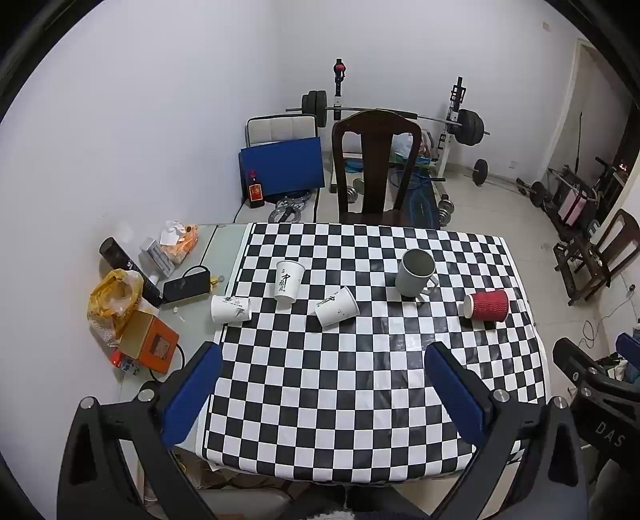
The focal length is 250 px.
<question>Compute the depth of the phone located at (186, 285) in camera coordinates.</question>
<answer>Roughly 63.6 centimeters.</answer>
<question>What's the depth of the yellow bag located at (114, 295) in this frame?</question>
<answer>Around 42.3 centimeters.</answer>
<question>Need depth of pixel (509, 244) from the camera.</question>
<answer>Maybe 167.2 centimeters.</answer>
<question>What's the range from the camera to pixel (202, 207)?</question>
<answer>The camera is 92.7 centimeters from pixel (202, 207).</answer>
